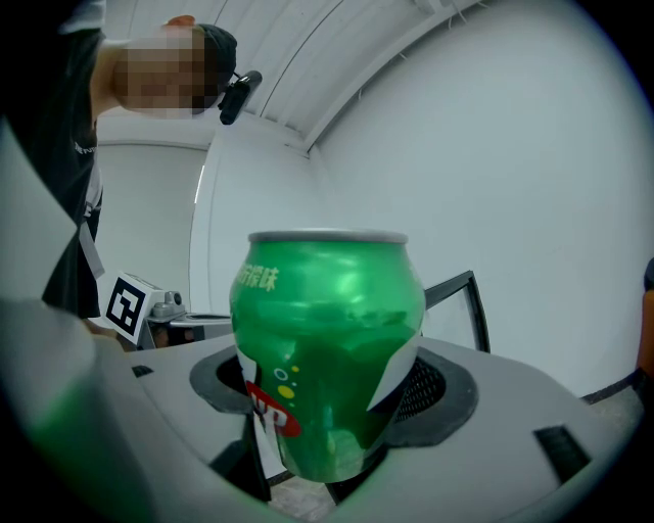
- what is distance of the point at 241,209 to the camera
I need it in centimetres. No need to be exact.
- Approx. 94 centimetres.
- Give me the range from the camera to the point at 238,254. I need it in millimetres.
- Approx. 848 millimetres.
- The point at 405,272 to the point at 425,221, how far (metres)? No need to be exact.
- Approx. 0.95 metres.
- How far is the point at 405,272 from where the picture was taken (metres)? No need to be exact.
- Approx. 0.07 metres.
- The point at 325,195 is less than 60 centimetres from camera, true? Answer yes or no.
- No.
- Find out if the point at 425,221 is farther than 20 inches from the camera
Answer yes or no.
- Yes.
